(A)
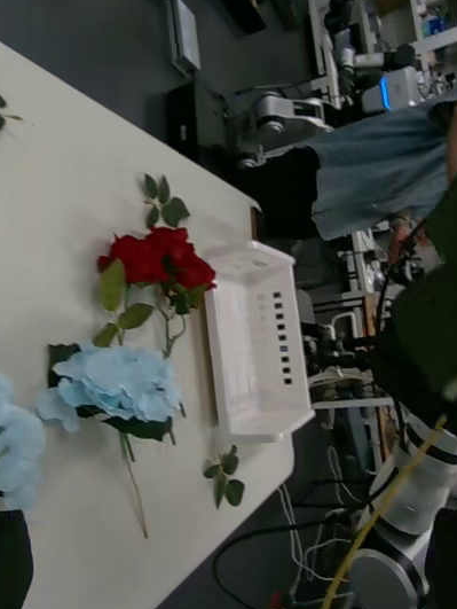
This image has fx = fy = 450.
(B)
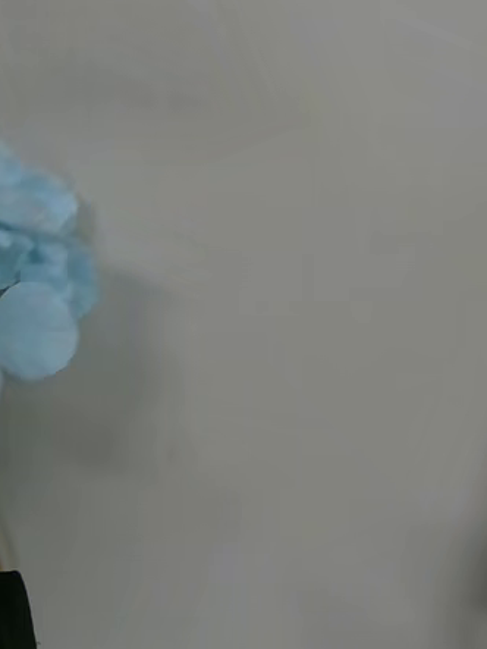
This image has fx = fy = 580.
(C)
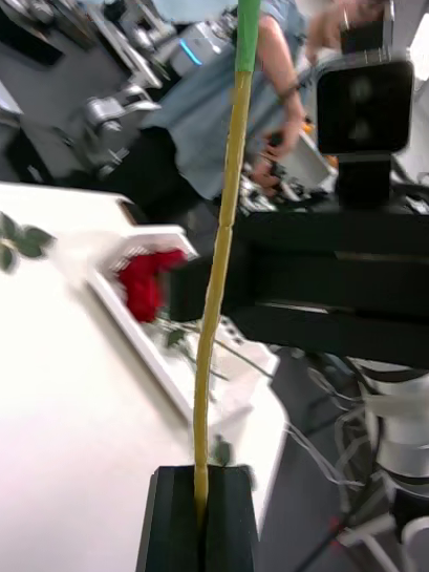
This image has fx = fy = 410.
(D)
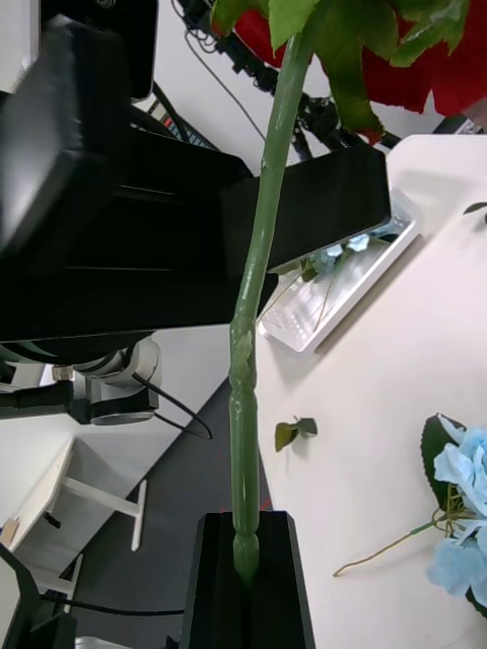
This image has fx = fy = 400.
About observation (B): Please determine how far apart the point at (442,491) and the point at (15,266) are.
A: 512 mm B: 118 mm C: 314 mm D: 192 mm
D: 192 mm

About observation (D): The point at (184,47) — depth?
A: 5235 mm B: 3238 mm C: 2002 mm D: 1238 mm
C: 2002 mm

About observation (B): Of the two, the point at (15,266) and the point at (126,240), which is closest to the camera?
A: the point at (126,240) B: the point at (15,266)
B: the point at (15,266)

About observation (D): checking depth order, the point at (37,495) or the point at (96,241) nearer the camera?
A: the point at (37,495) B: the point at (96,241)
B: the point at (96,241)

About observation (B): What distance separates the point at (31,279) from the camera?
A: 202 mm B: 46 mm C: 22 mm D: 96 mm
A: 202 mm

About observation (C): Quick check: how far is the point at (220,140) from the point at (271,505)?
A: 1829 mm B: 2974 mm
A: 1829 mm

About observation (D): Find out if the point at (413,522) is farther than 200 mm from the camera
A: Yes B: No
A: Yes

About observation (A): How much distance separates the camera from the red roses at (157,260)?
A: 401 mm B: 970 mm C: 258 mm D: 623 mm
D: 623 mm

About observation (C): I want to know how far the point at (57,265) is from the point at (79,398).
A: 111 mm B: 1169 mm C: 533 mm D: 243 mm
D: 243 mm

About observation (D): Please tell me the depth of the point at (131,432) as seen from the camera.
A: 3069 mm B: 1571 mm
A: 3069 mm

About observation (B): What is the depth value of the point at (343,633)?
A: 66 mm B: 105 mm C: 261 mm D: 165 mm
C: 261 mm

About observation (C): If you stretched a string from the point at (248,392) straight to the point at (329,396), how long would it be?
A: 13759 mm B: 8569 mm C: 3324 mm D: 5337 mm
C: 3324 mm

